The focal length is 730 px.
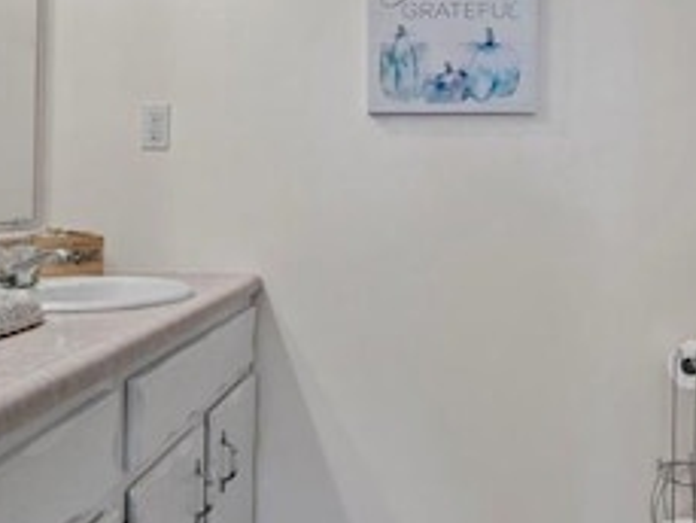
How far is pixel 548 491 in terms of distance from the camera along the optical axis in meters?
1.87

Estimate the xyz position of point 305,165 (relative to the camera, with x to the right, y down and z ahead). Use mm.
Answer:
(-100, -256, 1875)

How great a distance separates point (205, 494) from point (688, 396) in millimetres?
1180

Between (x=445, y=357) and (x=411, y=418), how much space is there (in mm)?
178

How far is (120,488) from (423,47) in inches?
47.8

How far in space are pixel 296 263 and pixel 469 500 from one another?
750mm

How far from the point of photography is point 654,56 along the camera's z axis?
174cm

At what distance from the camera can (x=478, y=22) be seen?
69.3 inches

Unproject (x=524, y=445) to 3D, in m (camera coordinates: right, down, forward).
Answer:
(0.46, 0.46, 1.87)

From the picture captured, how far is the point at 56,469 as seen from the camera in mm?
929

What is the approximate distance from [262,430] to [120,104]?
3.03 feet

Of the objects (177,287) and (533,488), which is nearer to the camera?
(177,287)

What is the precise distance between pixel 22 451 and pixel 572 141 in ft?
4.65

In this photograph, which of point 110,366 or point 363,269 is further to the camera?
point 363,269

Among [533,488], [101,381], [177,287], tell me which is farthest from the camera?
[533,488]

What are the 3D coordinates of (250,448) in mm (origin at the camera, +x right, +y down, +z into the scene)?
(-227, 447, 1849)

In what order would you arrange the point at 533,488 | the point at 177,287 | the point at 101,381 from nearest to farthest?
1. the point at 101,381
2. the point at 177,287
3. the point at 533,488

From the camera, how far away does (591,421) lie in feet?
6.05

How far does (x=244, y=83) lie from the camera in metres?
1.87

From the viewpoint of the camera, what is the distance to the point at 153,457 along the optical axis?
125 centimetres

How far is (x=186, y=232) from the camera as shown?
75.8 inches

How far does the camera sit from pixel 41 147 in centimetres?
194

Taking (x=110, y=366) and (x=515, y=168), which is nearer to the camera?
(x=110, y=366)
